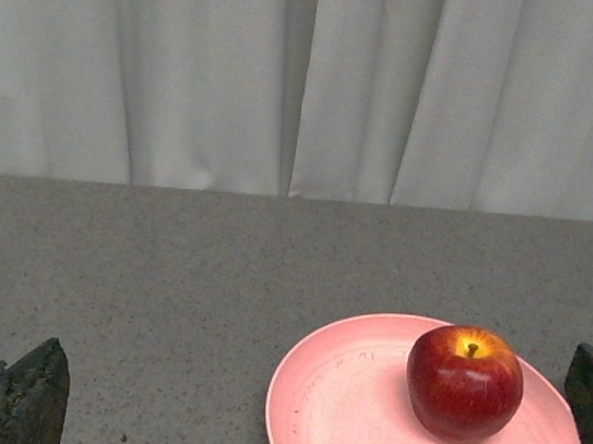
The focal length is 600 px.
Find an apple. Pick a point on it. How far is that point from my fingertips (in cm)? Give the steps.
Where the fingertips would meet: pixel (318, 361), depth ≈ 10.2 cm
Apple: pixel (466, 389), depth ≈ 39.6 cm
Ahead = object depth - fingertip depth = 39.6 - 10.2 = 29.4 cm
Right of the fingertips ≈ 12.8 cm
Down from the fingertips ≈ 7.2 cm
Straight-line distance = √(ahead² + right² + down²) = √(29.4² + 12.8² + 7.2²) = 32.9 cm
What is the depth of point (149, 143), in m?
0.73
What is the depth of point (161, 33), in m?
0.65
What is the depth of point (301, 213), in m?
0.71
